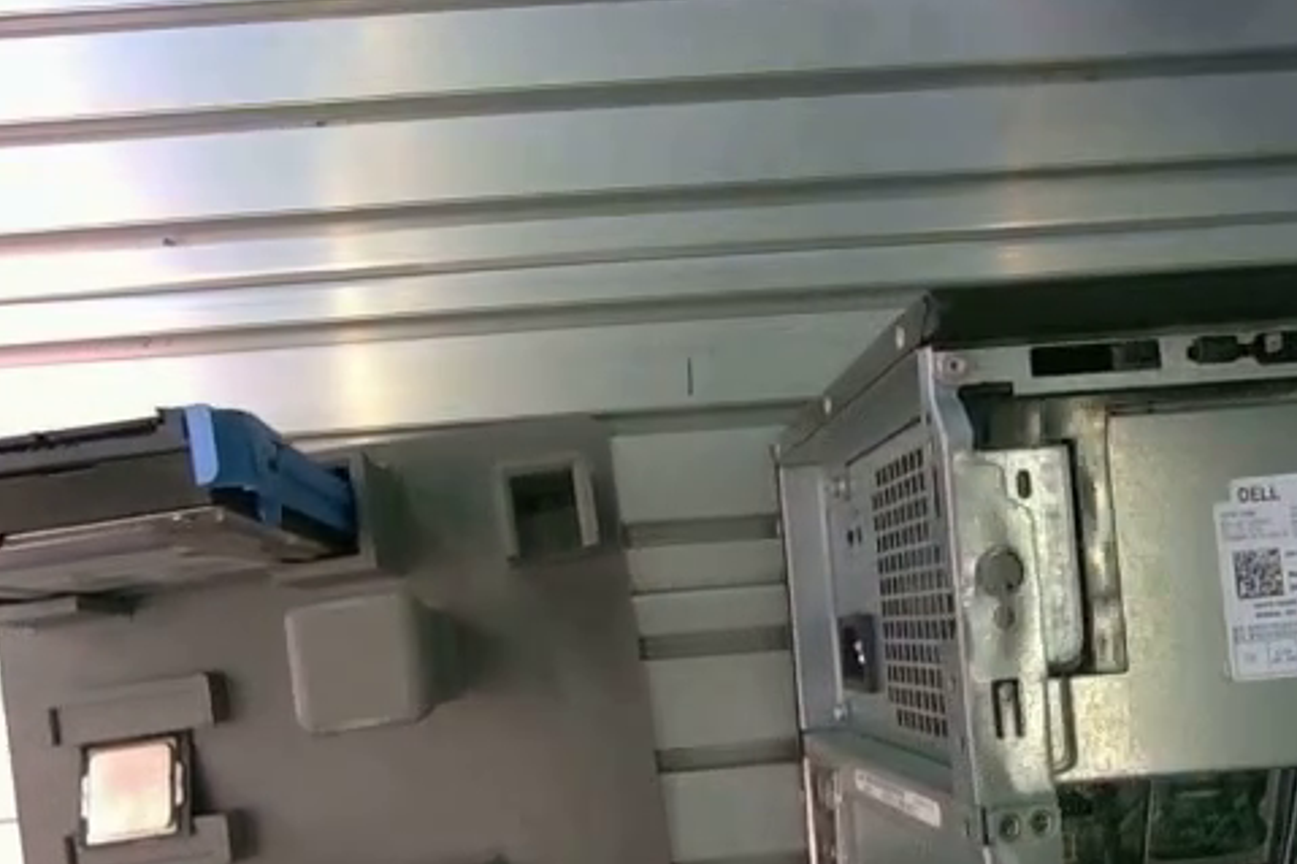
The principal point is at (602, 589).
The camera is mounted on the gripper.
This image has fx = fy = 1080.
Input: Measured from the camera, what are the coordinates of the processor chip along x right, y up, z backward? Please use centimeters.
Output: (-15.5, -6.7, -35.5)
